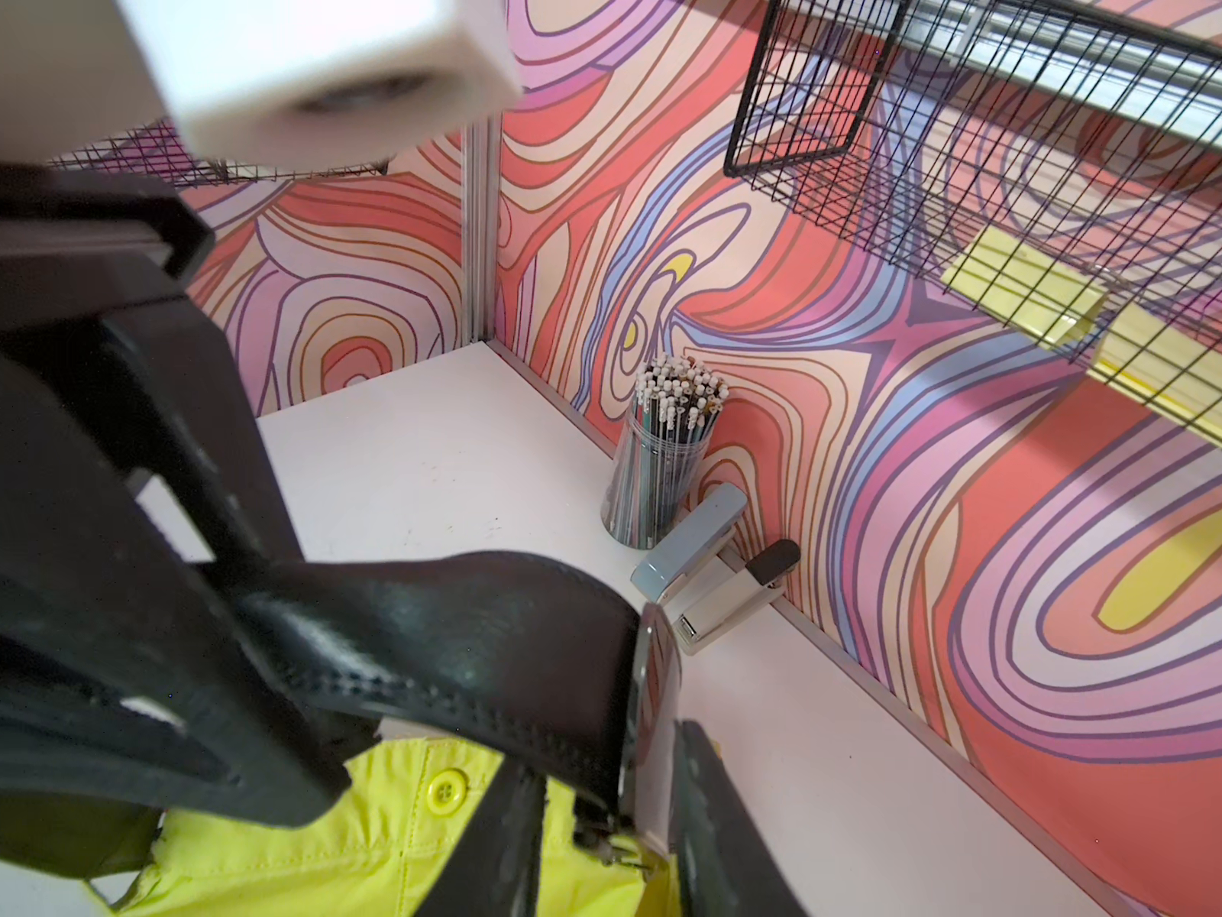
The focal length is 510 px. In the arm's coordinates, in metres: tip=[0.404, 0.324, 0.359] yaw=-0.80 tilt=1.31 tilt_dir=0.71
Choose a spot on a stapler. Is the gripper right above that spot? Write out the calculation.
Stapler: at (733, 595)
Going straight down, the gripper lands at: (618, 749)
Gap right in the picture ≈ 0.184 m
Gap up in the picture ≈ 0.255 m
Picture right, in the arm's axes = (cos(yaw), sin(yaw)) = (cos(-0.80), sin(-0.80)) = (0.697, -0.717)
Picture up, in the arm's axes = (-sin(yaw), cos(yaw)) = (0.717, 0.697)
Move = gap right · picture right + gap up · picture up = 0.184 · (0.697, -0.717) + 0.255 · (0.717, 0.697) = (0.311, 0.046) m
New position = tip + move = (0.404, 0.324) + (0.311, 0.046) = (0.715, 0.370) m
Distance to move = √(0.311² + 0.046²) = 0.314 m
Lined up (within 0.02 m)? 0.314 ≥ 0.02, so no
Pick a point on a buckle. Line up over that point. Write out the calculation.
Buckle: at (651, 698)
Going straight down, the gripper lands at: (618, 749)
Gap right in the picture ≈ 0.007 m
Gap up in the picture ≈ 0.010 m
Picture right, in the arm's axes = (cos(yaw), sin(yaw)) = (cos(-0.80), sin(-0.80)) = (0.697, -0.717)
Picture up, in the arm's axes = (-sin(yaw), cos(yaw)) = (0.717, 0.697)
Move = gap right · picture right + gap up · picture up = 0.007 · (0.697, -0.717) + 0.010 · (0.717, 0.697) = (0.012, 0.002) m
New position = tip + move = (0.404, 0.324) + (0.012, 0.002) = (0.416, 0.326) m
Distance to move = √(0.012² + 0.002²) = 0.012 m
Lined up to begin with (within 0.02 m)? 0.012 < 0.02, so yes
